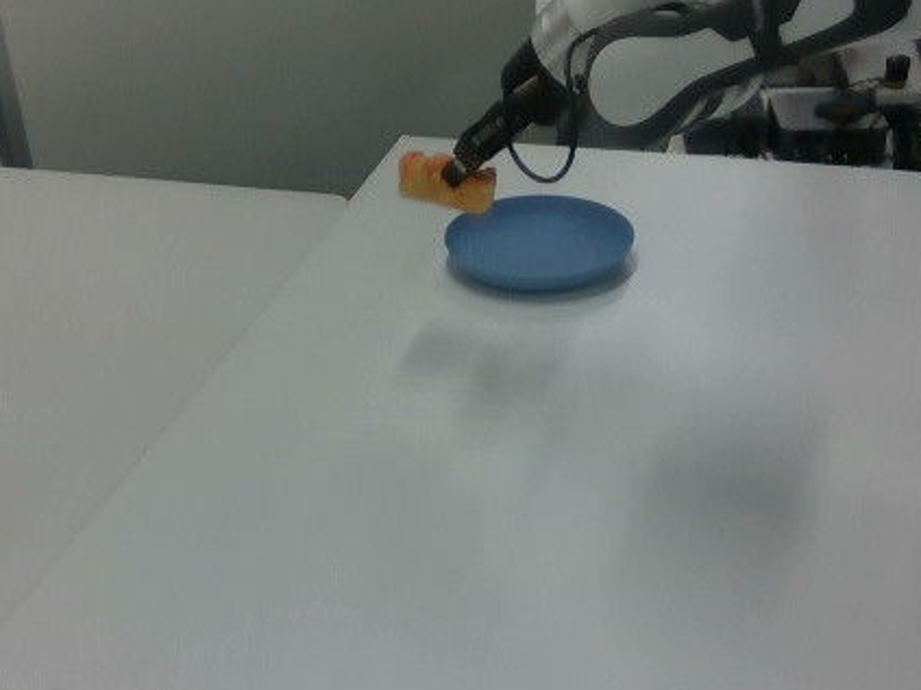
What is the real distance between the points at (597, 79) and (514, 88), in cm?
17.4
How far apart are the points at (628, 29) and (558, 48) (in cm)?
13.4
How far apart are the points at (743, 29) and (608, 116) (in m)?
0.12
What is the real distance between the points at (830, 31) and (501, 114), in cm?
35.2
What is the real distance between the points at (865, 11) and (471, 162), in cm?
42.1
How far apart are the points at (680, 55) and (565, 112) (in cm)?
22.1
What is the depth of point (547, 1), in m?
1.20
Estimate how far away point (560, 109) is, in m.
1.23
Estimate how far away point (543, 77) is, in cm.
122.4
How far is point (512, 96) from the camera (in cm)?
123.2
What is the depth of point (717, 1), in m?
1.09
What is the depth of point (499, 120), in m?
1.25
